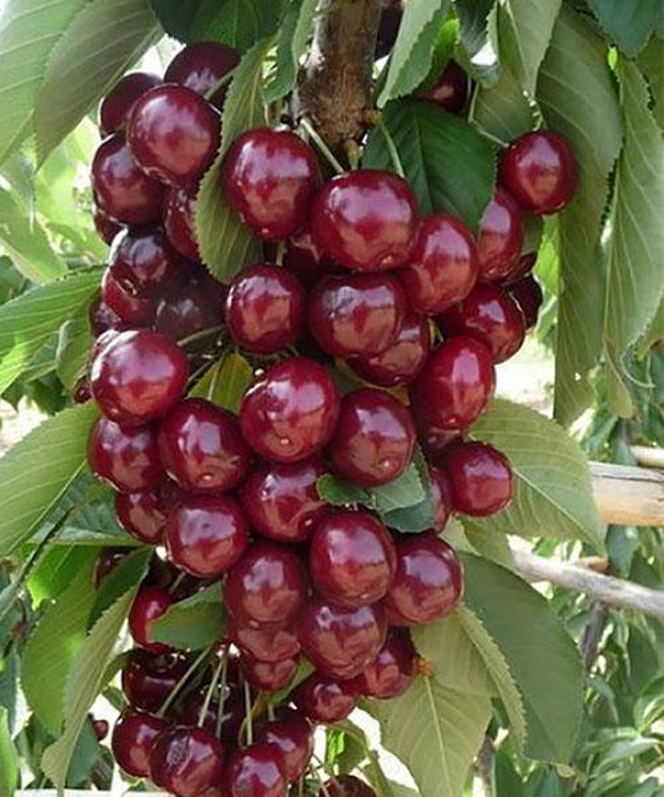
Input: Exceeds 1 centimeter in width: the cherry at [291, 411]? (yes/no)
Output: Yes
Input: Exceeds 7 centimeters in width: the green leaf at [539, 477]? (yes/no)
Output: No
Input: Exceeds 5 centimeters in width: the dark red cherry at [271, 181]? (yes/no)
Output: No
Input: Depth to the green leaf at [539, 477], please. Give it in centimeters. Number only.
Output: 50.8
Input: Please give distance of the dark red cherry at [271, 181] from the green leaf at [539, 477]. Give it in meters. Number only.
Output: 0.135
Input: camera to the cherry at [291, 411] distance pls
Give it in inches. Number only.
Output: 16.3
